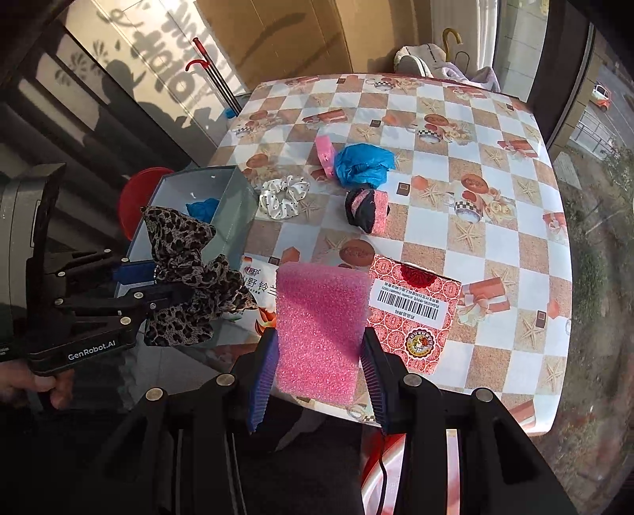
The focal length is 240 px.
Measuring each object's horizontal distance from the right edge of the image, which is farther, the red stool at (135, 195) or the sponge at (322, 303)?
The red stool
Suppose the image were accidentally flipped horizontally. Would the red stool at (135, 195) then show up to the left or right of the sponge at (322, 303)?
Right
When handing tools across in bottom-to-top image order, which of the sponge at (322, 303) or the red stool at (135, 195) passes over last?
The red stool
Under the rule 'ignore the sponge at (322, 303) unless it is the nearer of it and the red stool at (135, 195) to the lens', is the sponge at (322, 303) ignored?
No
